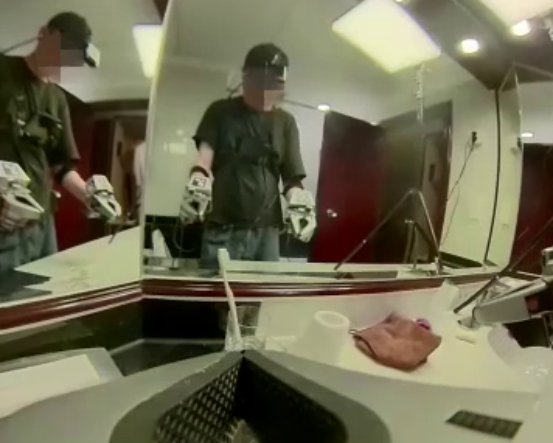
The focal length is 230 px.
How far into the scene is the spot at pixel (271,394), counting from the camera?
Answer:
about 0.08 m
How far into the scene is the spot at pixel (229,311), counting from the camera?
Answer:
about 0.39 m
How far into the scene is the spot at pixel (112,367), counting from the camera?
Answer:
about 0.25 m
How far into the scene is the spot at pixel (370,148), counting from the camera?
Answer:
about 2.16 m
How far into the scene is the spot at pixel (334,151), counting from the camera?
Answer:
about 2.03 m
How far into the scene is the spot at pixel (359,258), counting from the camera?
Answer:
about 2.22 m
